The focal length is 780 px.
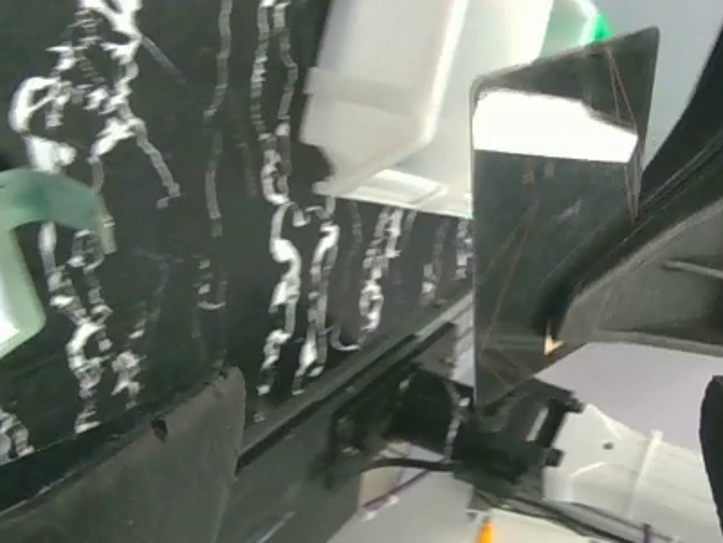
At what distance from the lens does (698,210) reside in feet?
0.625

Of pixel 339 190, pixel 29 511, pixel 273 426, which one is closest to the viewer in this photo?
pixel 29 511

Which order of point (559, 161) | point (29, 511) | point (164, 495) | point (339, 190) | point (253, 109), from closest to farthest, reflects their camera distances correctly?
point (29, 511) → point (164, 495) → point (559, 161) → point (253, 109) → point (339, 190)

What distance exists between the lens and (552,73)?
0.549ft

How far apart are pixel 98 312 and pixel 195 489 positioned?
0.780 ft

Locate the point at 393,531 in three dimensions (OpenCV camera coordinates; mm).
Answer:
(33, 247, 740)

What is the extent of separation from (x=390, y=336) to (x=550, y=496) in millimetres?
174

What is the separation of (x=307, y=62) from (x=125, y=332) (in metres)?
0.169

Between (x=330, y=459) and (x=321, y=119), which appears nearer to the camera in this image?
(x=321, y=119)

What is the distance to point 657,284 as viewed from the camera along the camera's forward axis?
20.0cm

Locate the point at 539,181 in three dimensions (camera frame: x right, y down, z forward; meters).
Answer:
(0.041, -0.021, 0.175)

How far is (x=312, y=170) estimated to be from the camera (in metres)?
0.459

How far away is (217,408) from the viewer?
0.456 ft

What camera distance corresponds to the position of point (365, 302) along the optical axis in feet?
1.848

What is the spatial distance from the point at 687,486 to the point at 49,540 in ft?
1.649

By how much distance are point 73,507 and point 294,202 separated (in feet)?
1.206

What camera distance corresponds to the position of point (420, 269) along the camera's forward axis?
63.4cm

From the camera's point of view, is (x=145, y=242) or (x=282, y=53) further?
(x=282, y=53)

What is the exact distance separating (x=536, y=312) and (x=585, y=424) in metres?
0.395

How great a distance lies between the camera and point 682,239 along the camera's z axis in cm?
19.7

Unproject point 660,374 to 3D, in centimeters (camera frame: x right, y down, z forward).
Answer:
(33.1, 11.4, 82.2)

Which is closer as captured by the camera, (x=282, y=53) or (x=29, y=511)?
(x=29, y=511)

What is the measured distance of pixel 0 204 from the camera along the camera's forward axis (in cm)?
29.4
